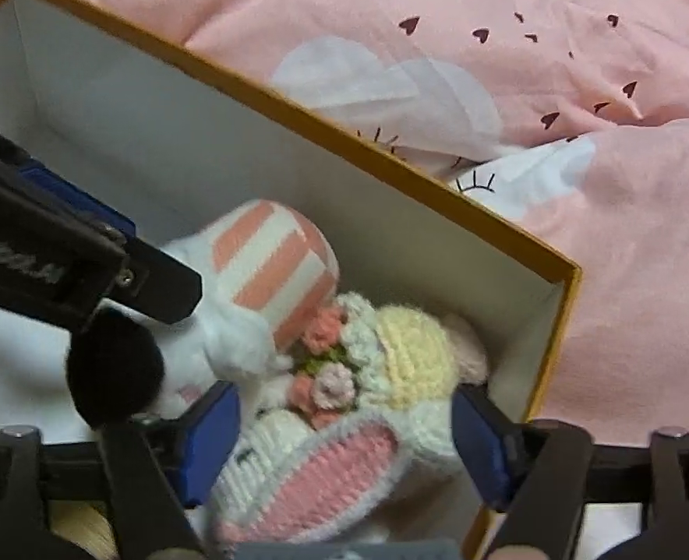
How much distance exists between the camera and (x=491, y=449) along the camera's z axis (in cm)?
10.2

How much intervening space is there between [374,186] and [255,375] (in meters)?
0.09

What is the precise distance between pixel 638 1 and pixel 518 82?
0.26 m

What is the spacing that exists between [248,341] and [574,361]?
0.436 feet

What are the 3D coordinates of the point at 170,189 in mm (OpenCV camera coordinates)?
(-91, -47, 294)

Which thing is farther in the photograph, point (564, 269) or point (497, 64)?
point (497, 64)

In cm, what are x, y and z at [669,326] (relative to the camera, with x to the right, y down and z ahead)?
(12.9, 2.0, 20.7)

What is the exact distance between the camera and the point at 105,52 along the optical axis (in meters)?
0.24

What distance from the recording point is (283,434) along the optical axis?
19.5 cm

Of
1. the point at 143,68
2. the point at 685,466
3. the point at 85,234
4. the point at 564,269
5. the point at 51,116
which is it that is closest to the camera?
the point at 685,466

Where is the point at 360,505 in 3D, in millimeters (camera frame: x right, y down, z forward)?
(5, 73, 179)

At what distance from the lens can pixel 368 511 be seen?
0.18m

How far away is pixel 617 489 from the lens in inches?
3.33

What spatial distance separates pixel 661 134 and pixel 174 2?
295 millimetres

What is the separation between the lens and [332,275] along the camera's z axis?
0.22 metres

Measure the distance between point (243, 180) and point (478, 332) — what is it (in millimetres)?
124

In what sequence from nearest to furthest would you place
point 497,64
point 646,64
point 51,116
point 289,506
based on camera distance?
point 289,506, point 51,116, point 497,64, point 646,64

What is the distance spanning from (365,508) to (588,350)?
0.376 ft

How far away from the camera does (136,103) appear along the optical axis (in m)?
0.25

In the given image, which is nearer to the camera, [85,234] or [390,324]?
[85,234]

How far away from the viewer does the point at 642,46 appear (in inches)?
15.90

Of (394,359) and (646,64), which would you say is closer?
(394,359)

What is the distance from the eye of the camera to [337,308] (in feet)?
0.74
